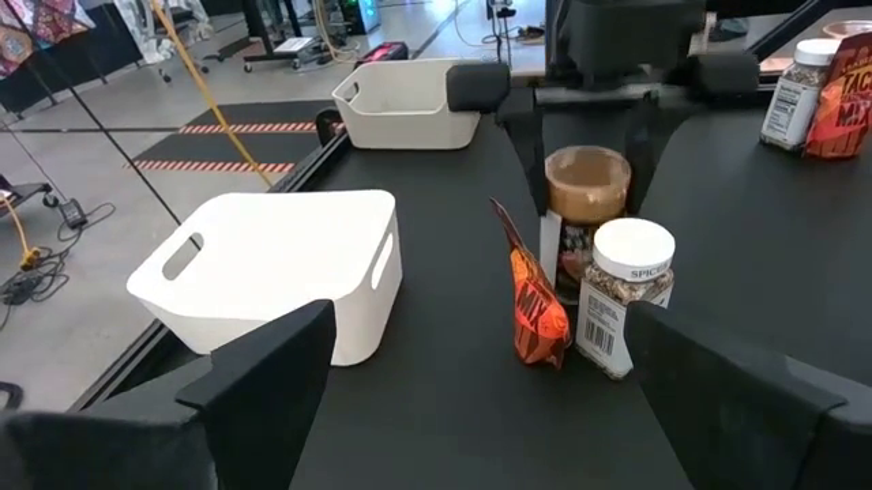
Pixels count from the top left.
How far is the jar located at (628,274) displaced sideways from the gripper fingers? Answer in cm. Right 9.6 cm
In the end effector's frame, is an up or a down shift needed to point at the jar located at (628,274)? Down
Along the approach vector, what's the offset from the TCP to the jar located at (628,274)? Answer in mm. 133 mm
